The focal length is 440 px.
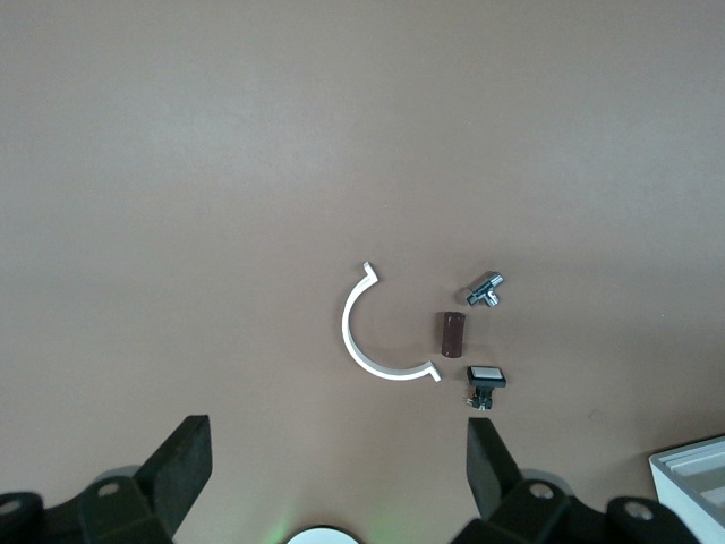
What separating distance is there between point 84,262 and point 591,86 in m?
0.75

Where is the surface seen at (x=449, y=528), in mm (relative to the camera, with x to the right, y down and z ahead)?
(135, 410, 709)

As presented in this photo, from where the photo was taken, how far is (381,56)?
22.58 inches

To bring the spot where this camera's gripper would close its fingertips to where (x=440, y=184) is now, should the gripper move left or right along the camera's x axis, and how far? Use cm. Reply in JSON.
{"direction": "right", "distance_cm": 11.2}

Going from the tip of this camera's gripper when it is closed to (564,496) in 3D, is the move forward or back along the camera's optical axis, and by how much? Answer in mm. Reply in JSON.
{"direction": "back", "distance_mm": 62}

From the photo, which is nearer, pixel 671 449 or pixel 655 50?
pixel 655 50

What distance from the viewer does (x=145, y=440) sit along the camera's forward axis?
697 mm

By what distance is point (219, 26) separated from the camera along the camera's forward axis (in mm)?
573

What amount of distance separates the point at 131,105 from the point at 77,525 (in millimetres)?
634

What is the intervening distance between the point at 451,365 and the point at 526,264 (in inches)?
7.18

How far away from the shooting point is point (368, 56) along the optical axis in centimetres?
57.4

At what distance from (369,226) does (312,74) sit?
8.49 inches

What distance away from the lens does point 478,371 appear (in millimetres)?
638

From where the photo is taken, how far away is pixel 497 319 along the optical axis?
2.091 ft

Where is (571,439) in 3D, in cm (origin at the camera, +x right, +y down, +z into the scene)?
(31.6, 24.9, 67.0)

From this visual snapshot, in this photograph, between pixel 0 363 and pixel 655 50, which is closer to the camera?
pixel 655 50

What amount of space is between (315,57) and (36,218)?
0.46 m

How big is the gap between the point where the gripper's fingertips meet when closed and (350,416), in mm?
535

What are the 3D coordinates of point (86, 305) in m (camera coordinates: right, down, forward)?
(-0.420, 0.043, 0.655)

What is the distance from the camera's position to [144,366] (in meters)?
0.67

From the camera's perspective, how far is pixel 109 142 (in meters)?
0.61

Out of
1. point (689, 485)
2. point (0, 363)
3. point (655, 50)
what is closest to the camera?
point (655, 50)

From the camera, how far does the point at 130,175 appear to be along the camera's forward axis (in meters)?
0.61

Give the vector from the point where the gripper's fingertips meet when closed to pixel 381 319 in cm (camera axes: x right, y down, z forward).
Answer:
(3.2, -0.1, 47.9)

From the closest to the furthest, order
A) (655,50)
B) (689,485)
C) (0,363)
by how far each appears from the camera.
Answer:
(655,50), (689,485), (0,363)

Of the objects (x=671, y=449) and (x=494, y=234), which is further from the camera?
(x=671, y=449)

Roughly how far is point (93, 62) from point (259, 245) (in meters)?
0.33
